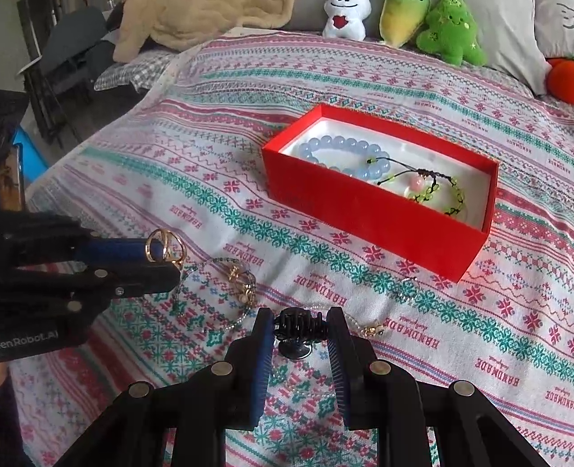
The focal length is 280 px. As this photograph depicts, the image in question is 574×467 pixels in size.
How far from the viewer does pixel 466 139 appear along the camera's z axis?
0.910 feet

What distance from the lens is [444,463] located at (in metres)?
0.044

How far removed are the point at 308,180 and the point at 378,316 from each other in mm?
109

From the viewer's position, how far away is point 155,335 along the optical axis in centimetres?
16.5

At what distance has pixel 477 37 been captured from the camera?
1.383 ft

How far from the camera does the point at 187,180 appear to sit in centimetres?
25.4

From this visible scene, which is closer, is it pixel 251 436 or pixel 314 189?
pixel 251 436

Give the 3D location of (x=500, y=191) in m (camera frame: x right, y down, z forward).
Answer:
(0.209, -0.044, 0.213)

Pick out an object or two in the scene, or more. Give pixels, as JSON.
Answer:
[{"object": "green corded bracelet", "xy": [433, 189]}]

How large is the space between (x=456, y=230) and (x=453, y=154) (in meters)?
0.091

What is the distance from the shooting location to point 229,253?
219 mm

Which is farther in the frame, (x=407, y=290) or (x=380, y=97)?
(x=380, y=97)

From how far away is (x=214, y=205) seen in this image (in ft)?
0.778

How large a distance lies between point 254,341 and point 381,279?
11.8cm

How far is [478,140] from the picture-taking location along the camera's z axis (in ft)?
0.909

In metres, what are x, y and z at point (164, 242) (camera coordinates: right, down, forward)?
(-0.076, 0.005, 0.161)

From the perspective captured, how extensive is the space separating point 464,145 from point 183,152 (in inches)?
12.76

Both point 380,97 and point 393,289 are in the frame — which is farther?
point 380,97
